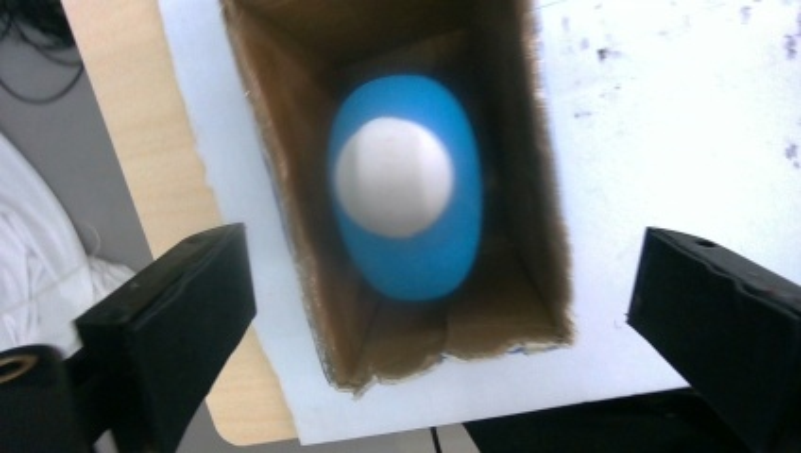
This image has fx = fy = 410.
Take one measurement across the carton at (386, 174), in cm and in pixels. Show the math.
Physical size ≈ 9.7 cm
Opposite edges: (281, 198), (548, 138)
Size in pixels = sqrt((548 - 281)^2 + (198 - 138)^2) = 274 px
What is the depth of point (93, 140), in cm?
103.1
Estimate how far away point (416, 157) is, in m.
0.107
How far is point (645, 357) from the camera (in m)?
0.311
